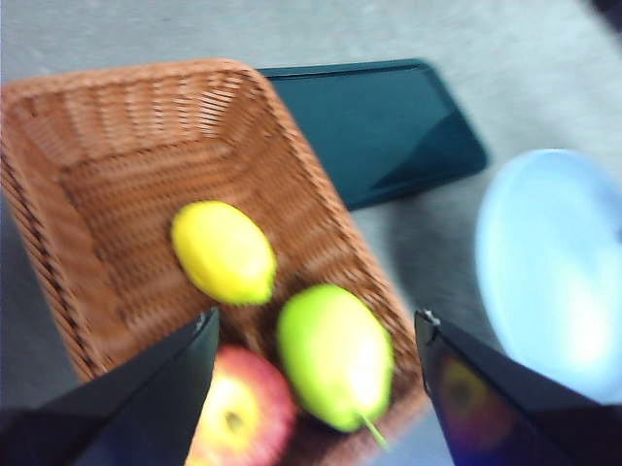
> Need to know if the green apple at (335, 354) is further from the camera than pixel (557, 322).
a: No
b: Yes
a: No
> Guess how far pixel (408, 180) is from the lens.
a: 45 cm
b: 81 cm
a: 45 cm
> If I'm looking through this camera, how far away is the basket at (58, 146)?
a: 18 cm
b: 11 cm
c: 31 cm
c: 31 cm
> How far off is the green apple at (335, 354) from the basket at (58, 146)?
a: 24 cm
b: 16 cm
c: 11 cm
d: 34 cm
a: 24 cm
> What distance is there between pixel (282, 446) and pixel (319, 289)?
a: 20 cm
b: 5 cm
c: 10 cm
c: 10 cm
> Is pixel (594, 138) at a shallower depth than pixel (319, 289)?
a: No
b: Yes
a: No
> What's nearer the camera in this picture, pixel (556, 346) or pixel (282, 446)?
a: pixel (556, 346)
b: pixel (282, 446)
b: pixel (282, 446)
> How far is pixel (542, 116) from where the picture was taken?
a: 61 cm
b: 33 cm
a: 61 cm
